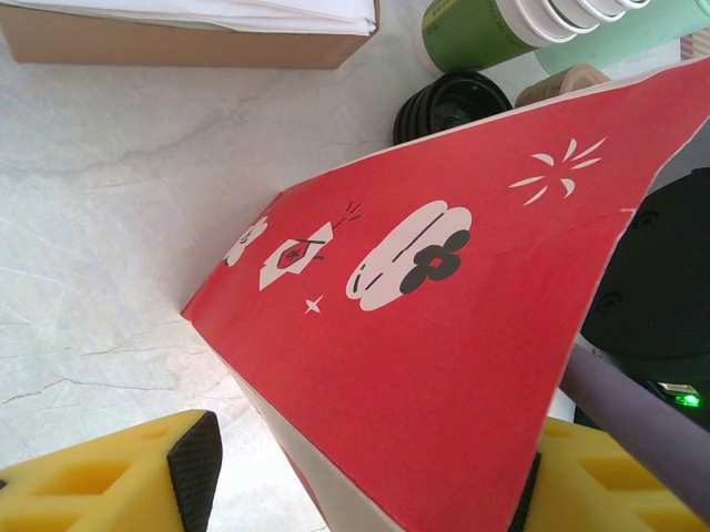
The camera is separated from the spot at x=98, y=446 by 7.2 centimeters.
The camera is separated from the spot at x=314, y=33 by 26.2 centimeters.
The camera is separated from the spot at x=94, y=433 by 25.2 centimeters.
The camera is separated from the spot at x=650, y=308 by 9.3 centimeters.
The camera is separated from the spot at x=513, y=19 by 28.4 centimeters.
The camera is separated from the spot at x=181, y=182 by 27.7 centimeters.
